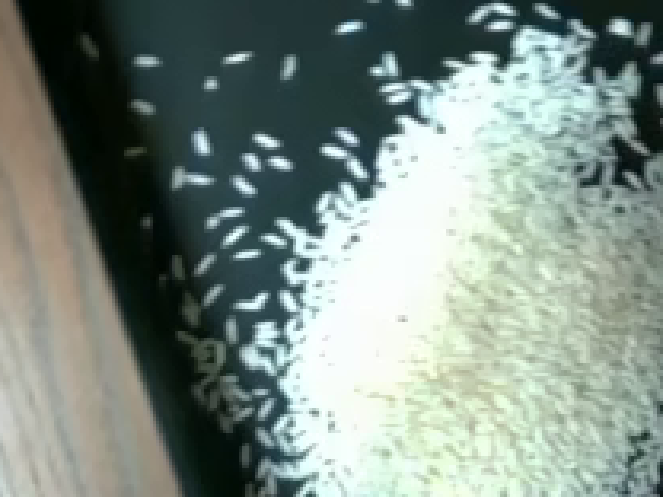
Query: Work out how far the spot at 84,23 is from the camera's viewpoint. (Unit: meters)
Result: 0.269 meters
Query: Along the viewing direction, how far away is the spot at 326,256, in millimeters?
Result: 272 millimeters
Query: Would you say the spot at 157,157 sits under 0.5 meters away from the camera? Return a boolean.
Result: True
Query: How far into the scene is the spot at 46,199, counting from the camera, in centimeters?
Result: 26.8 centimeters
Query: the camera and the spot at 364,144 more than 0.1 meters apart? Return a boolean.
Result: True
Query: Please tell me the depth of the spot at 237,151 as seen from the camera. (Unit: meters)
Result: 0.272 meters
